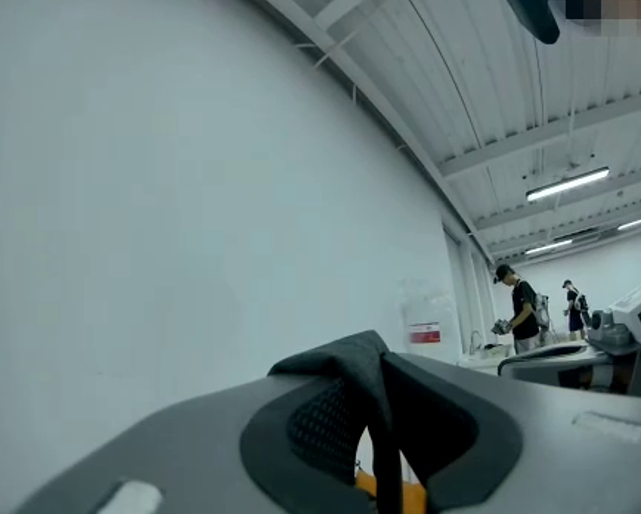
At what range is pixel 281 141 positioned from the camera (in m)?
0.826

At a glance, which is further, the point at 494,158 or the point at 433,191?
the point at 433,191

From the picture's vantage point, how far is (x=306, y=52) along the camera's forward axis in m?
1.107

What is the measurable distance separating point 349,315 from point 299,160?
2.135 feet

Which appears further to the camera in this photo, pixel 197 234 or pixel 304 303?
pixel 304 303

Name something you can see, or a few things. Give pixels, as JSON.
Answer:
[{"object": "grey-black strap", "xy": [338, 369]}]

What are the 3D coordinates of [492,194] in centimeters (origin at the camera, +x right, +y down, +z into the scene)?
(231.6, -87.8, 241.0)

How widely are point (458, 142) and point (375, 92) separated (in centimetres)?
108.6

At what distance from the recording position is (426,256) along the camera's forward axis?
1.602 metres

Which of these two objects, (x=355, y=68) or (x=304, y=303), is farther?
(x=355, y=68)

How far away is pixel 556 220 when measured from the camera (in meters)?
2.823

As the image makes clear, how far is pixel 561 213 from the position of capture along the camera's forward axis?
8.432 feet

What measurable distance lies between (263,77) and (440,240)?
2020 millimetres

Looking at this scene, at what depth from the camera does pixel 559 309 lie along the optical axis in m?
3.117

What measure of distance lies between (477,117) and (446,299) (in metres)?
1.672

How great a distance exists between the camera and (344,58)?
106.1 cm

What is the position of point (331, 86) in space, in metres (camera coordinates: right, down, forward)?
(0.027, -1.084, 1.220)

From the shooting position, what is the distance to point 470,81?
3.825 ft
